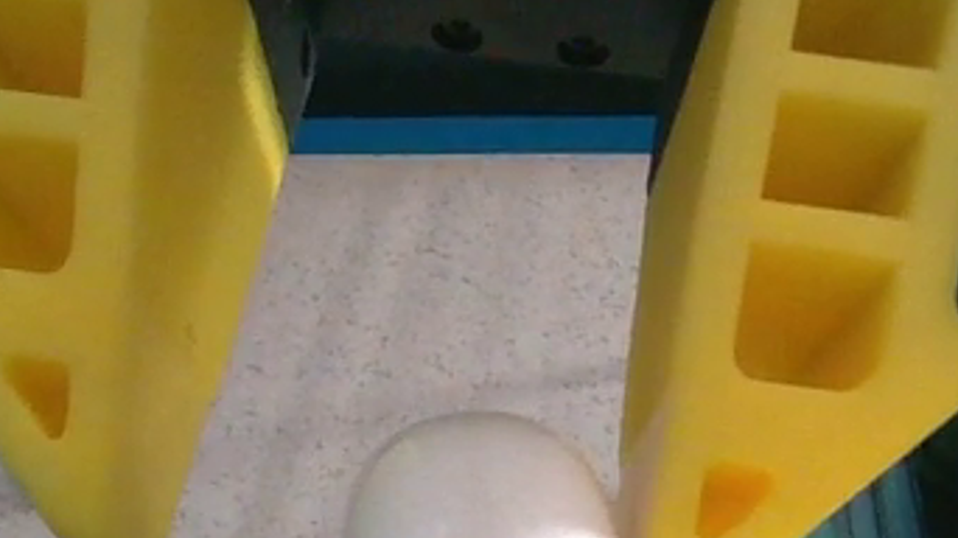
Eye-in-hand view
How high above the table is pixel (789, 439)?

11.3 in

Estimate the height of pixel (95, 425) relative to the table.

11.4 in

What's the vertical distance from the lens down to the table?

13.5 in

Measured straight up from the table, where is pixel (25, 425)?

11.4 in

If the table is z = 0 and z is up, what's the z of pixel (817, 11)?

12.0 in

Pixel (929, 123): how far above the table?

11.9 in

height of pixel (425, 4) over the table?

11.4 in

